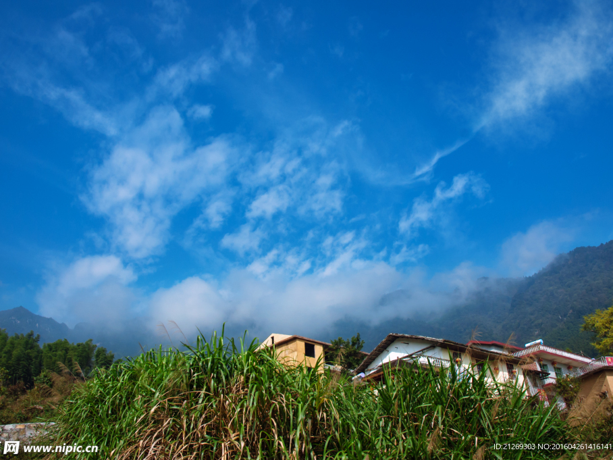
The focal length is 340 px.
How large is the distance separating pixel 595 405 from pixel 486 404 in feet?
10.4

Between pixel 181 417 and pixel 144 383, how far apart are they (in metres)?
1.04

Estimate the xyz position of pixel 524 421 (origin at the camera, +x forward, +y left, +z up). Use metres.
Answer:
(5.00, -3.15, -2.79)

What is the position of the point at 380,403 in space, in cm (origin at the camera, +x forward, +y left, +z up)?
(552, -118, -280)

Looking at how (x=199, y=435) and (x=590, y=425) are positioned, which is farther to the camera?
(x=590, y=425)

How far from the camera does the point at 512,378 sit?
597 cm

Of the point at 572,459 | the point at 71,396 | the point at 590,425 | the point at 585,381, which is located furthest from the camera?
the point at 585,381

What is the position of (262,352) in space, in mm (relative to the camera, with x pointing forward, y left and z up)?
(5919, 769, -2132)

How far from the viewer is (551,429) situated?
5.24 meters

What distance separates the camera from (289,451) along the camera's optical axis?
4932 millimetres

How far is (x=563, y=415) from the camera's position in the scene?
6.23m

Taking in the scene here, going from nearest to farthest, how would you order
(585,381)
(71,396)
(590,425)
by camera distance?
1. (590,425)
2. (71,396)
3. (585,381)

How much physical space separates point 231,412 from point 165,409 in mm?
1124

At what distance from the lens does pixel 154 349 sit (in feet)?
22.9

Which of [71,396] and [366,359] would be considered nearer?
[71,396]

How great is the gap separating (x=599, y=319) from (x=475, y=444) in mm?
44326

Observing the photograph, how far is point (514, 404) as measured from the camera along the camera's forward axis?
16.4ft

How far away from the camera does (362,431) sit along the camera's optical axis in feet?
17.0

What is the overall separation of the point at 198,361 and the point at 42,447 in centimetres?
398

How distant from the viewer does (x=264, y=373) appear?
533 centimetres

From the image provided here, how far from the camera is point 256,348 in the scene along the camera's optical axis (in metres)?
6.30

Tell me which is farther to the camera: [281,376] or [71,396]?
[71,396]

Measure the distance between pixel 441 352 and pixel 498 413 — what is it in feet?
81.3
